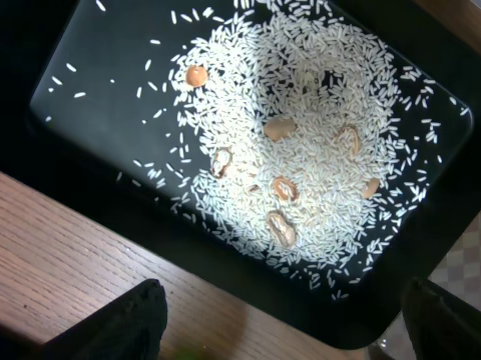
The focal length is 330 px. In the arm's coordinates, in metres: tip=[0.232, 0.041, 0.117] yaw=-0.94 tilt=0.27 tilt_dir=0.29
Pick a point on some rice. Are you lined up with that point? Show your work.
Rice: at (250, 222)
Spot straight below the gripper: (264, 194)
Error right in the picture ≈ -0.010 m
Error up in the picture ≈ -0.020 m
Picture right, in the arm's axes = (cos(yaw), sin(yaw)) = (cos(-0.94), sin(-0.94)) = (0.590, -0.808)
Picture up, in the arm's axes = (-sin(yaw), cos(yaw)) = (0.808, 0.590)
Move = error right * picture right + error up * picture up = -0.010 * (0.590, -0.808) + (-0.020) * (0.808, 0.590) = (-0.022, -0.004) m
Goal = tip + move = (0.232, 0.041) + (-0.022, -0.004) = (0.210, 0.037) m
Distance to move = sqrt((-0.022)^2 + (-0.004)^2) = 0.022 m
Lined up (within 0.02 m)? 0.022 >= 0.02, so no
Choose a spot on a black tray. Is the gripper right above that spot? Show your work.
Black tray: at (440, 249)
Spot straight below the gripper: (264, 194)
Error right in the picture ≈ 0.109 m
Error up in the picture ≈ -0.030 m
Picture right, in the arm's axes = (cos(yaw), sin(yaw)) = (cos(-0.94), sin(-0.94)) = (0.590, -0.808)
Picture up, in the arm's axes = (-sin(yaw), cos(yaw)) = (0.808, 0.590)
Move = error right * picture right + error up * picture up = 0.109 * (0.590, -0.808) + (-0.030) * (0.808, 0.590) = (0.040, -0.106) m
Goal = tip + move = (0.232, 0.041) + (0.040, -0.106) = (0.272, -0.065) m
Distance to move = sqrt(0.040^2 + (-0.106)^2) = 0.113 m
Lined up (within 0.02 m)? 0.113 >= 0.02, so no
